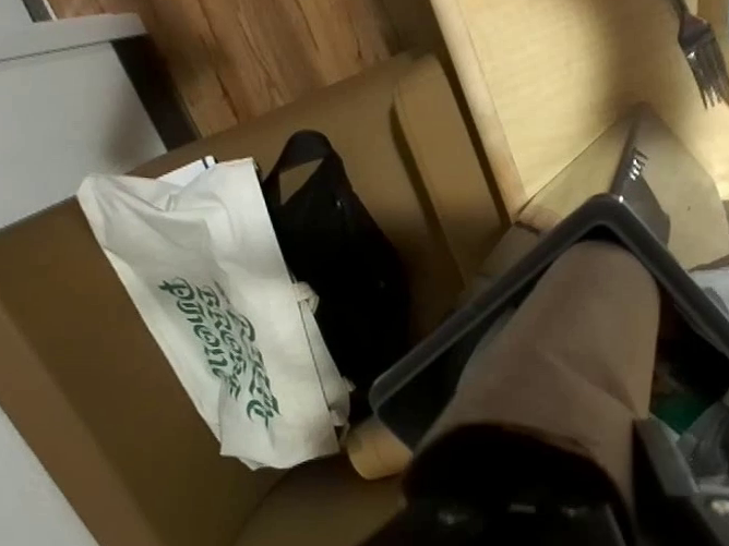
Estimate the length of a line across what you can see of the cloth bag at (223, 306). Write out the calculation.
Real span ~ 39.8 cm
Edge pixels: (166, 182), (297, 464)
Span in pixels = sqrt((297 - 166)**2 + (464 - 182)**2) = 311 px
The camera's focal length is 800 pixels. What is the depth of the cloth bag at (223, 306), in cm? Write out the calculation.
Distance = focal length * real span / span in pixels = 800 * 39.8 / 311 = 102.4 cm
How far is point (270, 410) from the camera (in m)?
1.065
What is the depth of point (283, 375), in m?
1.016
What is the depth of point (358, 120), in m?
0.942
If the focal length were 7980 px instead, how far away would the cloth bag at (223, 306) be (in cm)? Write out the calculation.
Distance = focal length * real span / span in pixels = 7980 * 39.8 / 311 = 1021.2 cm
